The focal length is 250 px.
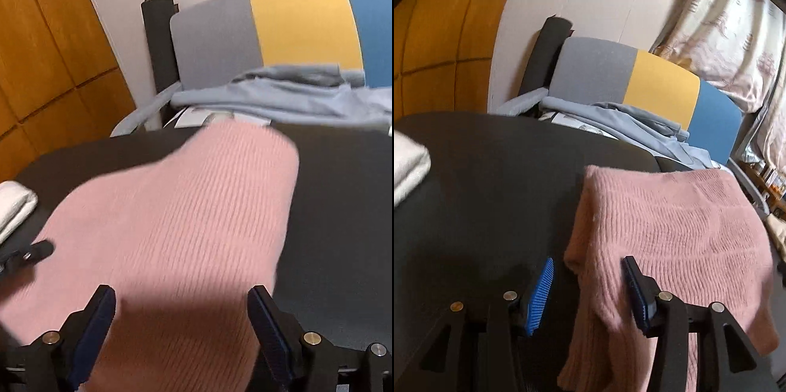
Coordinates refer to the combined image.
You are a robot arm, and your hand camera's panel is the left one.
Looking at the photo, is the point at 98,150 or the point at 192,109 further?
the point at 192,109

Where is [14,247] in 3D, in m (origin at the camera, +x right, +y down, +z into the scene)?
(-0.337, 0.086, 0.357)

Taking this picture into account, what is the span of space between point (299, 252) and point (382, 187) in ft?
0.493

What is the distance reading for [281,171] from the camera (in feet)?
0.618

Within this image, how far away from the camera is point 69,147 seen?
708 mm

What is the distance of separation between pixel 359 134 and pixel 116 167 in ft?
1.435

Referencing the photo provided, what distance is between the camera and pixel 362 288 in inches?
6.28

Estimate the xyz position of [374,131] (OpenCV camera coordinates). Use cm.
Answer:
(30.1, -11.9, 32.5)

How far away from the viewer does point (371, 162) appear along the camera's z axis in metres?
0.271

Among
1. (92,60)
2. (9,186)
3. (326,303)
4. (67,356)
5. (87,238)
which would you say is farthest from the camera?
(92,60)

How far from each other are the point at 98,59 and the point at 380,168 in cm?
143.5

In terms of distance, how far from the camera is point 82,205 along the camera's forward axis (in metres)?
0.269

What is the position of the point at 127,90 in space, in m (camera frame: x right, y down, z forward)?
(-0.423, -0.687, 1.431)

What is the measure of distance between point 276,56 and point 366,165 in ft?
2.205

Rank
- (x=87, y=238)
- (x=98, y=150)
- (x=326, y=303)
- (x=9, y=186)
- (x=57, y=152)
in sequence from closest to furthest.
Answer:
(x=326, y=303), (x=87, y=238), (x=9, y=186), (x=98, y=150), (x=57, y=152)

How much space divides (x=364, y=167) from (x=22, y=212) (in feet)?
1.977

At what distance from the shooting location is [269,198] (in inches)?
6.75

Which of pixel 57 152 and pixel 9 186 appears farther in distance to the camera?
pixel 57 152

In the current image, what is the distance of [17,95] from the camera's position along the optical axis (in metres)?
0.782

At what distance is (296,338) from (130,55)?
5.102ft

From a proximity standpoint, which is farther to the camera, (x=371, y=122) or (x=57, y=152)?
(x=57, y=152)

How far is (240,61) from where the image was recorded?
2.710 ft

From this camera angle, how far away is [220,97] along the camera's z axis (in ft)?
2.496
